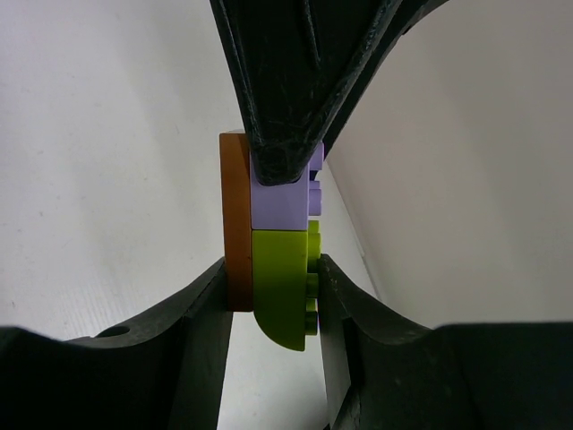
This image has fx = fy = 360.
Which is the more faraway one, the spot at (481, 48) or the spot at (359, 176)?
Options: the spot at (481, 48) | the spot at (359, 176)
the spot at (359, 176)
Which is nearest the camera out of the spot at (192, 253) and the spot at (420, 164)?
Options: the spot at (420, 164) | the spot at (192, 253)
the spot at (192, 253)
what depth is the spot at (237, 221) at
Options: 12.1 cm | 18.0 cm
12.1 cm
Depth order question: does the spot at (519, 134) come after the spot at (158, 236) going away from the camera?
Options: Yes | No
Yes
